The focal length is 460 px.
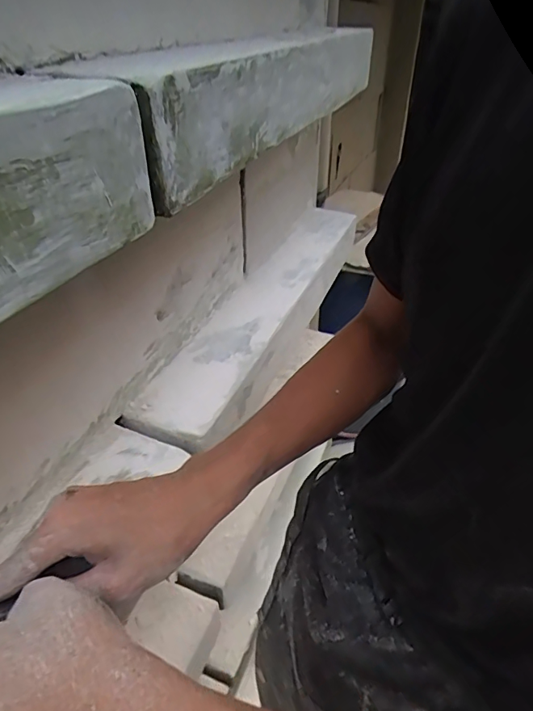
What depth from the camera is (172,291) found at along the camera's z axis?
479 mm

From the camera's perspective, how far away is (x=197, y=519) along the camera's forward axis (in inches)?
11.30

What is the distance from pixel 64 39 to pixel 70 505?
0.291 m

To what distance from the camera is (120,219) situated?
0.252 metres

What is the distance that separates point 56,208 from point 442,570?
297mm

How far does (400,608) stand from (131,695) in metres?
0.200

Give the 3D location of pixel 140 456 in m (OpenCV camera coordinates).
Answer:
(-0.111, 0.089, 0.405)

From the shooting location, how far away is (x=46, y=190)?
0.202 m

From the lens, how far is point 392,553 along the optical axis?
33.1 cm

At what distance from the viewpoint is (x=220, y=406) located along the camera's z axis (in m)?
0.456

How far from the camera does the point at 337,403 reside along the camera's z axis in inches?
15.29

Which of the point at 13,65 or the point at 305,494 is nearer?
the point at 13,65

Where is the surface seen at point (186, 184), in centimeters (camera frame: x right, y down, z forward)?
(-5.3, -11.4, 30.5)

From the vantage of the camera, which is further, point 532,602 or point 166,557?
point 166,557

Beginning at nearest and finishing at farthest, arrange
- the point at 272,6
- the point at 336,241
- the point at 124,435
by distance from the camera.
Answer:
the point at 124,435 < the point at 272,6 < the point at 336,241

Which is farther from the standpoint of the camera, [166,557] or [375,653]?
[375,653]

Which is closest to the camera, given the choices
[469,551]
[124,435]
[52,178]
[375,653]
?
[52,178]

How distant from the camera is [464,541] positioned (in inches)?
10.63

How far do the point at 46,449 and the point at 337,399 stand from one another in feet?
0.780

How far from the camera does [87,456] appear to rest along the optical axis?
39.9 cm

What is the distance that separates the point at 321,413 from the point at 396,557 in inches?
4.64

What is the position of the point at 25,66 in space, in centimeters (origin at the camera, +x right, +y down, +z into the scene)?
(-15.1, -18.1, 28.7)

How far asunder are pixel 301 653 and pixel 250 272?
480 mm
